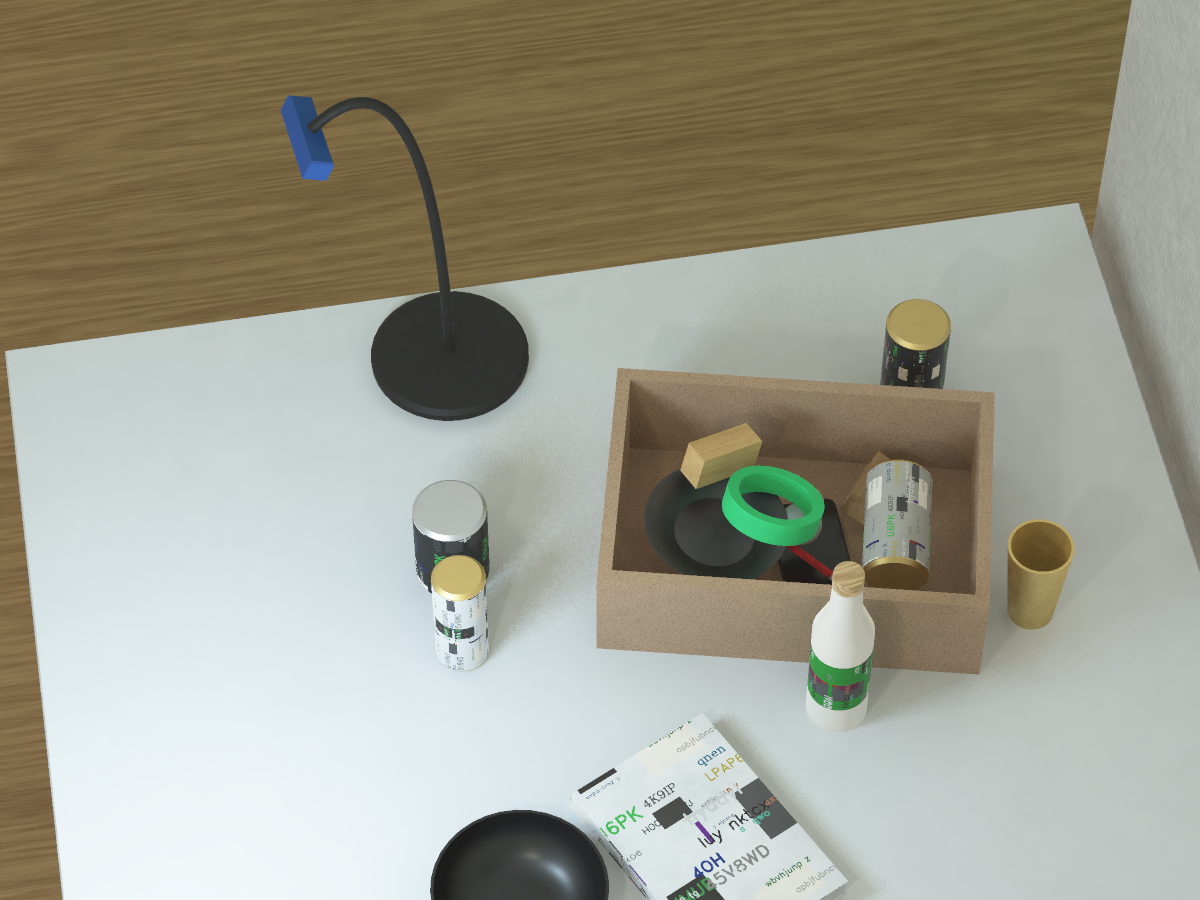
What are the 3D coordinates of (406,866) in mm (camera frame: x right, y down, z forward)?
(-185, 398, 3560)

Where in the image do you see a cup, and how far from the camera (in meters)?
(1037, 571), 3.625 meters

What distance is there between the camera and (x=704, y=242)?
5068 millimetres

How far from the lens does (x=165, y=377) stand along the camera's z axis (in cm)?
390.5

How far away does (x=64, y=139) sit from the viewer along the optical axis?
16.982 ft

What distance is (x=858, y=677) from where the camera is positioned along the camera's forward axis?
3.577 meters

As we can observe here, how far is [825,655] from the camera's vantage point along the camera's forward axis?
354.8cm

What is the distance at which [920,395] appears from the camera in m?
3.742

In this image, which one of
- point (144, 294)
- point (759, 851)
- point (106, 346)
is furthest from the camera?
point (144, 294)

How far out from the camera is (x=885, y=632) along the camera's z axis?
3.642 metres

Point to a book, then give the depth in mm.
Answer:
[702,825], 3560 mm

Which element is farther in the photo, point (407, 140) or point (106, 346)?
point (106, 346)

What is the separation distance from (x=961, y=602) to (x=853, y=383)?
281 millimetres

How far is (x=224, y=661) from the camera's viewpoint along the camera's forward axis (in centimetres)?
369.7

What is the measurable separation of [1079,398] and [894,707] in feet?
1.425

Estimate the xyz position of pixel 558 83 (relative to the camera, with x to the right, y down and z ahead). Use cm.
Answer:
(-5.8, -51.5, 523.7)

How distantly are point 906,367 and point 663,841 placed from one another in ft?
1.907

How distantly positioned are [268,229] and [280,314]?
114.3 centimetres

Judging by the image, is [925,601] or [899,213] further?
[899,213]
